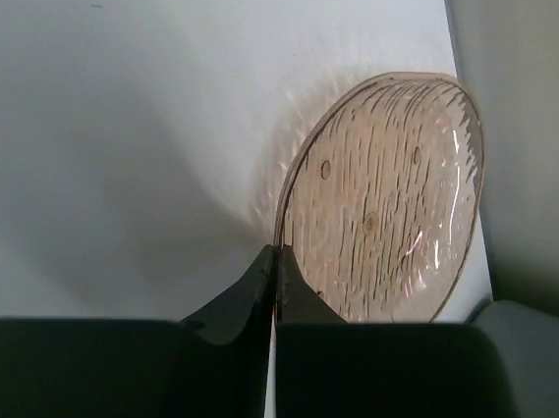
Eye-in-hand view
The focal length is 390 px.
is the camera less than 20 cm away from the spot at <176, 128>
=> Yes.
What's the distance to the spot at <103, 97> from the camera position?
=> About 10.7 cm.
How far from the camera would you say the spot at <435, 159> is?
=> About 20.9 cm.
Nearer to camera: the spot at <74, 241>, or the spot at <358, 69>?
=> The spot at <74, 241>.
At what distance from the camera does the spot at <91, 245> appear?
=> About 11.6 cm.
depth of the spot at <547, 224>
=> About 26.9 cm.
